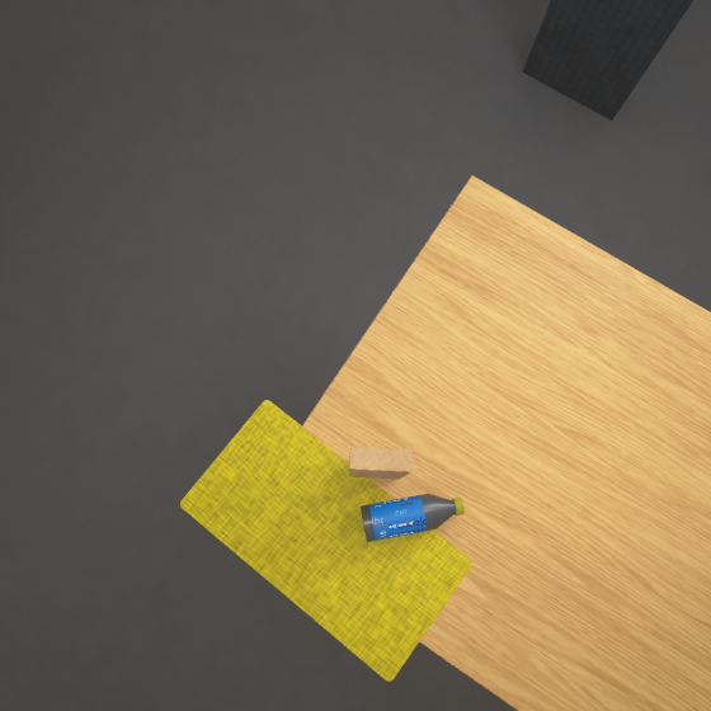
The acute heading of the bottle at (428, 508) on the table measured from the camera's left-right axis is 10°.
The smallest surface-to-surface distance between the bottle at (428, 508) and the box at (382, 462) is 3.3 cm.
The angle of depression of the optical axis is 76°.
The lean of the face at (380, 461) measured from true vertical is 90°.
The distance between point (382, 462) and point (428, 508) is 19.9 cm.
